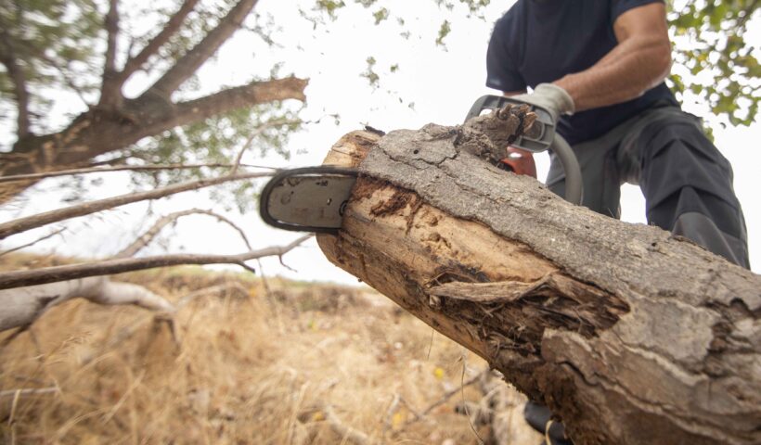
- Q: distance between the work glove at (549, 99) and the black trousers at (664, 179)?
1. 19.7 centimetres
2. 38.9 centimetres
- 2. 38.9 centimetres
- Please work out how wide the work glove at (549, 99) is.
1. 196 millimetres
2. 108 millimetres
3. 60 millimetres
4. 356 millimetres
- 2. 108 millimetres
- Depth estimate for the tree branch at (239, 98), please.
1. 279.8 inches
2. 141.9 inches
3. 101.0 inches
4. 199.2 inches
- 3. 101.0 inches
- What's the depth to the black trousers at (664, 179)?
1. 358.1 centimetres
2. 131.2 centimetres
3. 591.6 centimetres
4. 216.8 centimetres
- 2. 131.2 centimetres
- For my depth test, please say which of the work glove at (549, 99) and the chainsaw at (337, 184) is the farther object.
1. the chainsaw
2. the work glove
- 2. the work glove
